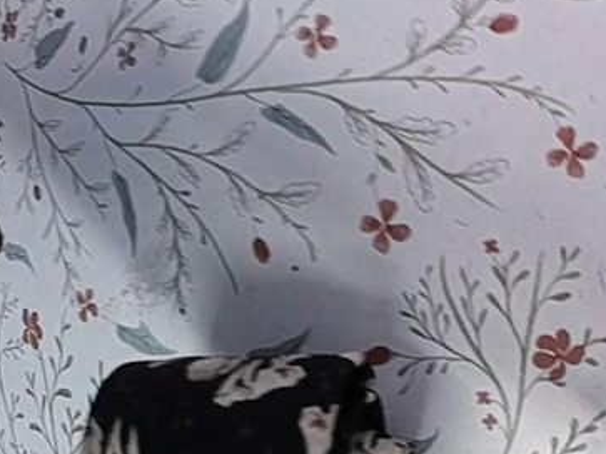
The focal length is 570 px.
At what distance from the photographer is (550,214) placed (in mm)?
134

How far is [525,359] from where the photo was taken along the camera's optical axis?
0.445 feet

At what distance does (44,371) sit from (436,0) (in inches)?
8.74

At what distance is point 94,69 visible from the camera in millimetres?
226

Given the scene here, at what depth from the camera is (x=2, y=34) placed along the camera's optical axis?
10.66 inches

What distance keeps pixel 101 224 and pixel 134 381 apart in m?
0.097

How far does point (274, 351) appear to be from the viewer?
0.174 metres

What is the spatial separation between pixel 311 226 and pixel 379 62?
52 mm

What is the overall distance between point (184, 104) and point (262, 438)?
0.124m

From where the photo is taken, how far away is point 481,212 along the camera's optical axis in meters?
0.144

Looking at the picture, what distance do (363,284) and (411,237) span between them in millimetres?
20

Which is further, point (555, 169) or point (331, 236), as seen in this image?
point (331, 236)

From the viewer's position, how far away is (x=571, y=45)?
13.1cm

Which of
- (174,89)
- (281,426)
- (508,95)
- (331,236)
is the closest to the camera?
(281,426)

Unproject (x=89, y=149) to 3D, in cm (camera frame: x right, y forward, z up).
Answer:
(-8.8, 22.4, 3.3)

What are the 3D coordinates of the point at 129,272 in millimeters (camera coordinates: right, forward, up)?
(-66, 209, -17)

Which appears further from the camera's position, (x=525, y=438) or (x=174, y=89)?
(x=174, y=89)

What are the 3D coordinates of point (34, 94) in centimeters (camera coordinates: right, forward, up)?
(-12.8, 24.9, 6.6)

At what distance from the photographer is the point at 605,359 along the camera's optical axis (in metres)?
0.125

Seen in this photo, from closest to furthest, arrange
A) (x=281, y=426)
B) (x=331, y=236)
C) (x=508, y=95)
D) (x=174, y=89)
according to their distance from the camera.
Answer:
(x=281, y=426)
(x=508, y=95)
(x=331, y=236)
(x=174, y=89)

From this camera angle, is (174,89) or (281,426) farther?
(174,89)

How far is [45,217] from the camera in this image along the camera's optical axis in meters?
0.239
